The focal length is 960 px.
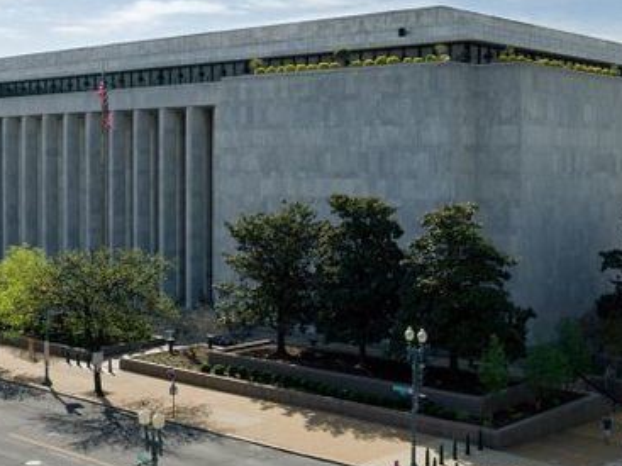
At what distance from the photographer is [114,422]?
43.1 meters

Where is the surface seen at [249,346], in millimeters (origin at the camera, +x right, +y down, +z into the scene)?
(-3546, 6552, 55922)

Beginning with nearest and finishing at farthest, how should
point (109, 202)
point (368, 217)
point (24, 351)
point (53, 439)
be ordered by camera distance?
1. point (53, 439)
2. point (368, 217)
3. point (24, 351)
4. point (109, 202)

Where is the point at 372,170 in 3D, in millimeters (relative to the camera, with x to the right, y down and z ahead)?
(3601, -3721, 56416)

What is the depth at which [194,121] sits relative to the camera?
68985 millimetres

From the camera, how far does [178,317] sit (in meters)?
52.2

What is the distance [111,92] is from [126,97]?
6.77 ft

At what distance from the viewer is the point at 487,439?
39.9 m

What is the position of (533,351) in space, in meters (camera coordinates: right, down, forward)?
(10.06, 5.35, 43.86)

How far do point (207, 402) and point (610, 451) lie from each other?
736 inches

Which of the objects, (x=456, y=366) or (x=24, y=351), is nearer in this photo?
(x=456, y=366)

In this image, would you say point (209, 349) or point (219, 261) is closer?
point (209, 349)

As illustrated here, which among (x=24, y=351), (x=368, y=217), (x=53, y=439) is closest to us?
(x=53, y=439)

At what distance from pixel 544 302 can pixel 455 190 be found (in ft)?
27.7

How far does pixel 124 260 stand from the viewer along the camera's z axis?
52.2 metres

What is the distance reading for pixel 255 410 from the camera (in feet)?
149

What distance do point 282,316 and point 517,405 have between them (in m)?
13.3

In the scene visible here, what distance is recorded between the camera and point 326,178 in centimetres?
5867

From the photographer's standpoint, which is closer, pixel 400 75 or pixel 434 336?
pixel 434 336

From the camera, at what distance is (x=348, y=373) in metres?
48.6

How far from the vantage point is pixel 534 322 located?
54.2 meters

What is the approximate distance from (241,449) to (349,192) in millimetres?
21964

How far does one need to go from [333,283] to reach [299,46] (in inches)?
858
